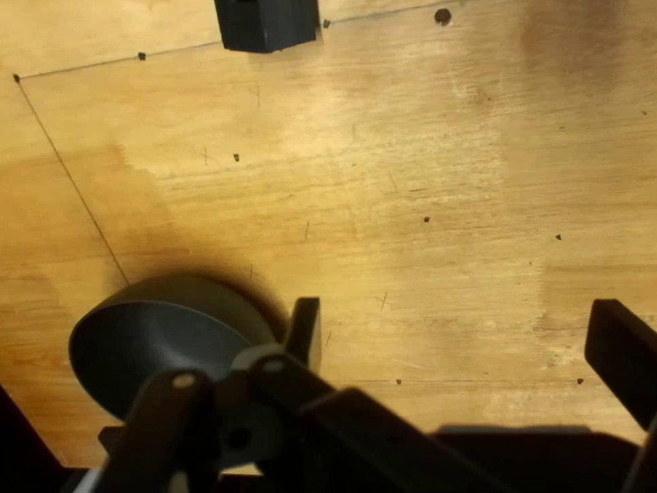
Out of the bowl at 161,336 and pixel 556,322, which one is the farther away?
bowl at 161,336

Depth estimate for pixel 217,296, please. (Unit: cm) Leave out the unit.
37.9

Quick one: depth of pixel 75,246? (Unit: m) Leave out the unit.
0.435

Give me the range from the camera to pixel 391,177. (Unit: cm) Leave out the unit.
34.2

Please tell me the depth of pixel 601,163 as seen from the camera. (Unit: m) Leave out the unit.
0.304

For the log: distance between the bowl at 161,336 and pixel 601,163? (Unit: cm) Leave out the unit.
37.8

